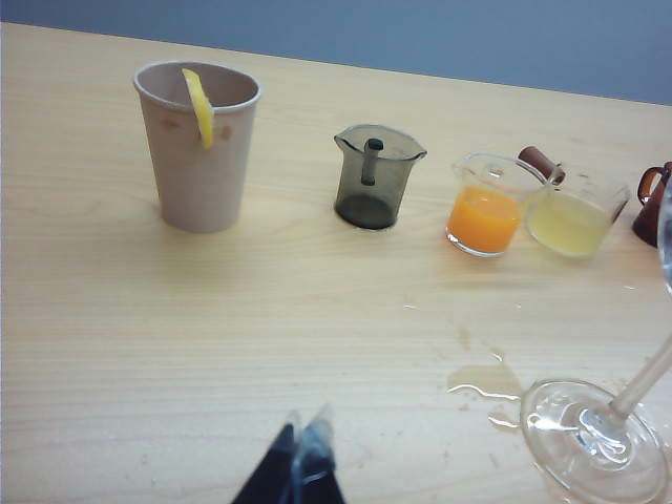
**Report the depth value at the spot at (571, 395). Give it in centimetres.**
27

**Along the viewing direction, how far away is the spot at (275, 271)? Give it in centimetres.**
31

**Of the spot at (410, 46) and the spot at (200, 68), which one is farther from the camera?**
spot at (410, 46)

**Determine whether the spot at (594, 49) or the spot at (379, 238) is closer to the camera.**
spot at (379, 238)

**Need depth of the spot at (102, 352) from the camera. Give it in centimetres.**
24

**Distance of the spot at (410, 46) relative to the spot at (594, 49)? Give it in centimetres.**
30

